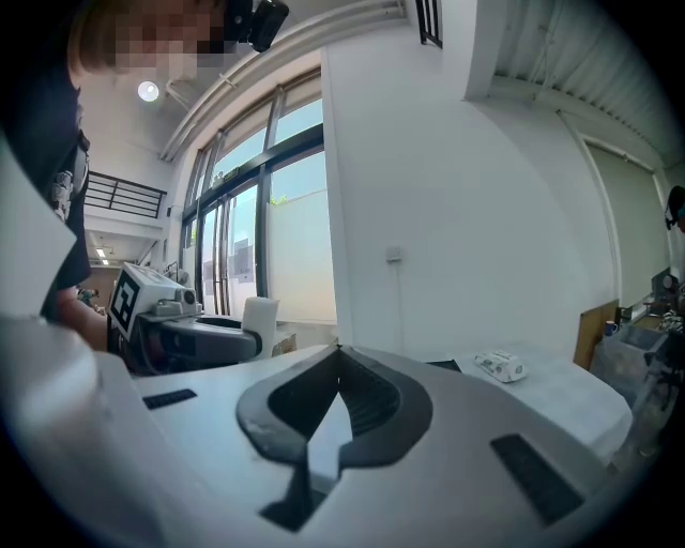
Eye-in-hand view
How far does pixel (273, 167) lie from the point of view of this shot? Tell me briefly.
Pixel (273, 167) has a depth from the camera of 168.9 cm.
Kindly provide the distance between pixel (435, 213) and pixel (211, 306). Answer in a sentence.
A string stretched from pixel (435, 213) to pixel (211, 306) would measure 285.0 cm.
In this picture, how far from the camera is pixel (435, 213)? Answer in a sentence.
Relative to the camera, pixel (435, 213) sits at a depth of 81.5 cm.
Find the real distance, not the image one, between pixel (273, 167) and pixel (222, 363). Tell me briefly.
The Euclidean distance from pixel (273, 167) to pixel (222, 363) measures 219.8 cm.
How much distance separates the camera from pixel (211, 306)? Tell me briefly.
The photo places pixel (211, 306) at a depth of 197.3 cm.
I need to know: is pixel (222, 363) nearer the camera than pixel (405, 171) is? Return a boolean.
true
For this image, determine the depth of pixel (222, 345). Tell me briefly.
Pixel (222, 345) appears at a camera distance of 11.2 cm.
